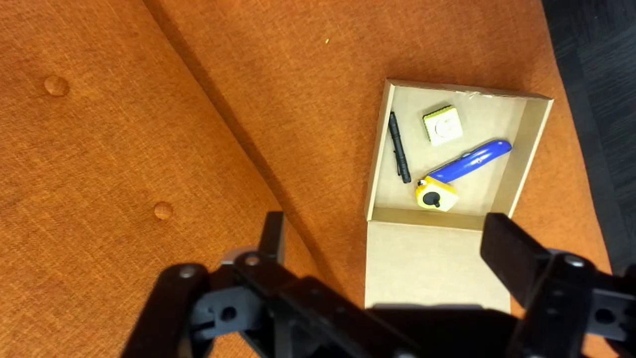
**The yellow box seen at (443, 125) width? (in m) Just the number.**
0.05

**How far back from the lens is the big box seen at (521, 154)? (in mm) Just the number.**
608

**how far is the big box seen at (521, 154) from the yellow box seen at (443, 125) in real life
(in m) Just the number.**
0.14

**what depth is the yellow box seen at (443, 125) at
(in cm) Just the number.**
60

